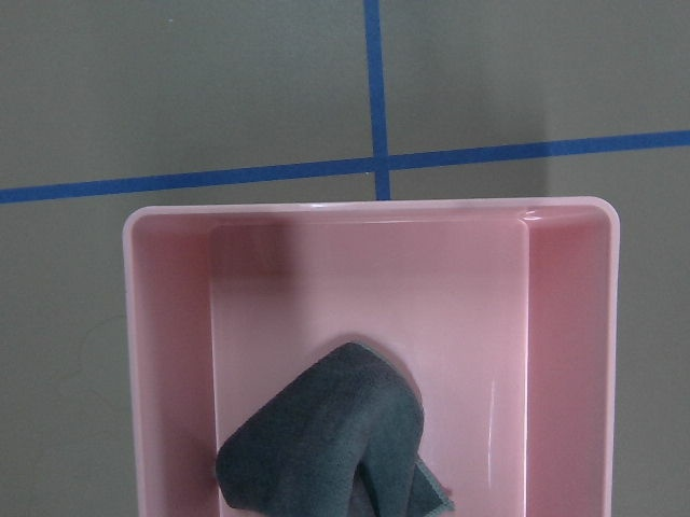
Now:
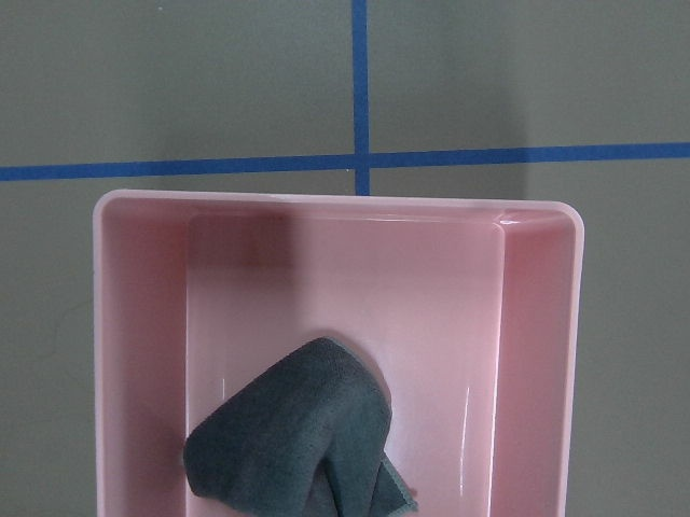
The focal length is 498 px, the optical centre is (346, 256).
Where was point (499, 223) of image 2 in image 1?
[524, 219]
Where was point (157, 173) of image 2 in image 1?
[175, 186]
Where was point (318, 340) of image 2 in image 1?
[347, 345]
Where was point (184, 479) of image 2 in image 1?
[218, 492]
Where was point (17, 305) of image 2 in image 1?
[39, 326]
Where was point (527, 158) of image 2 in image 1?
[547, 153]
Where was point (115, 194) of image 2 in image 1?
[144, 211]
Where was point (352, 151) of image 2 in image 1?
[370, 154]
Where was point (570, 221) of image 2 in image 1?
[605, 215]
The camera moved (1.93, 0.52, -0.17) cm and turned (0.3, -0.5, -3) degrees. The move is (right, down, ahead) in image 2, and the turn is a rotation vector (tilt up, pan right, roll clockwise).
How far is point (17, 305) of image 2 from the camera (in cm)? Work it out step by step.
In image 1: (39, 326)
Lens distortion: small
Corrected for the turn = (39, 326) rotated by (-0.3, 0.5, 3) degrees = (41, 312)
Parallax in x = 41 - 17 = 24 px
Pixels from centre = 41 - 346 = -305 px
Depth = (focal length * move right - pixels from centre * move ahead) / parallax = (498 * 1.93 - (-305) * (-0.17)) / 24 = (961.14 - 51.85) / 24 = 909.29 / 24 = 37.9 cm
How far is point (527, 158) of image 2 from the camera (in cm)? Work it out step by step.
In image 1: (547, 153)
Lens distortion: small
Corrected for the turn = (547, 153) rotated by (-0.3, 0.5, 3) degrees = (557, 166)
Parallax in x = 557 - 527 = 30 px
Pixels from centre = 557 - 346 = 211 px
Depth = (focal length * move right - pixels from centre * move ahead) / parallax = (498 * 1.93 - 211 * (-0.17)) / 30 = (961.14 - (-35.87)) / 30 = 997.01 / 30 = 33.2 cm
